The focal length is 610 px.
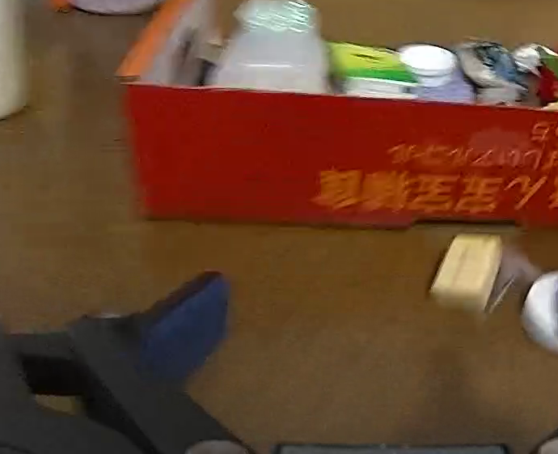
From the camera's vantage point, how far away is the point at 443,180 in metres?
0.268

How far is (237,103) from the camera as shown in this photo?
0.247 metres

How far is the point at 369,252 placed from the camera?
0.278 meters

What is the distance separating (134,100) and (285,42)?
14.9 cm

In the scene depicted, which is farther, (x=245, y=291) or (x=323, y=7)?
(x=323, y=7)

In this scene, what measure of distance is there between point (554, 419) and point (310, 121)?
0.155 m

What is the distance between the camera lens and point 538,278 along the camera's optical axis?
0.808 feet

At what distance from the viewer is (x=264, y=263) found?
0.892 ft

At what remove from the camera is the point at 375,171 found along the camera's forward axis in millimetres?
267

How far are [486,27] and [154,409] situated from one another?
445 millimetres

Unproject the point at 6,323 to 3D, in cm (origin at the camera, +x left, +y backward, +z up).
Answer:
(11.6, -23.6, -4.3)

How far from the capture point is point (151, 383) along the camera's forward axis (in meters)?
0.082

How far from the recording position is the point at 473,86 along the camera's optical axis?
1.346 feet

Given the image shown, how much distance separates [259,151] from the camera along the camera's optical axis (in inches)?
10.34

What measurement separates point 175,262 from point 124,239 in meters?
0.031

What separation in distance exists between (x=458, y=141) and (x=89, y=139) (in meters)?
0.219

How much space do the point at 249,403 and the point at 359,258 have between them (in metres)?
0.093

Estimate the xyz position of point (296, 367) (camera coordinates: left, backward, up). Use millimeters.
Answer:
(-5, -226, -53)

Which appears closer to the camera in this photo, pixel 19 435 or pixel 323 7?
pixel 19 435

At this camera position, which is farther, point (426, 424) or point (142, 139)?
point (142, 139)

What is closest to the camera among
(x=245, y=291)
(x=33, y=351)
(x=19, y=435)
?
(x=19, y=435)

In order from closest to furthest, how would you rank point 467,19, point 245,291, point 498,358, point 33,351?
point 33,351 → point 498,358 → point 245,291 → point 467,19

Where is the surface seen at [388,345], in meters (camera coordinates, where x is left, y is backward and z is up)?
(-0.042, -0.233, -0.047)
